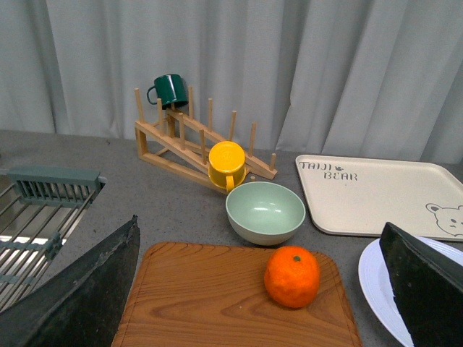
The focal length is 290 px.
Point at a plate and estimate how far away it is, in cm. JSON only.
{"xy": [373, 276], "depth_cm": 41.8}
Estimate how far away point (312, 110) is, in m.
0.706
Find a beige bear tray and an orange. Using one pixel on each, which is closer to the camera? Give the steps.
Beige bear tray: at (354, 194), depth ≈ 63.5 cm
Orange: at (291, 277), depth ≈ 35.3 cm
Comparison: 35.3 < 63.5
Closer: orange
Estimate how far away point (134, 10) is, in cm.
62.4
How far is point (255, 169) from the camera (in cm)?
66.4
